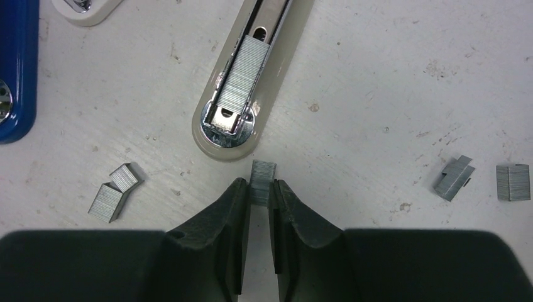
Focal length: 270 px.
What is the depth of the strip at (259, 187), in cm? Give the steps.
Physical span ≈ 2.4 cm
Opposite edges: (257, 205), (264, 162)
Span in the image = √((264 - 257)² + (205 - 162)²) = 44 px
Depth = focal length · physical span / span in the image = 270 · 2.4 / 44 = 14.7 cm
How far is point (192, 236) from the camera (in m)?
0.072
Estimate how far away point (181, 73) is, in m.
0.150
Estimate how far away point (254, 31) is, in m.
0.125
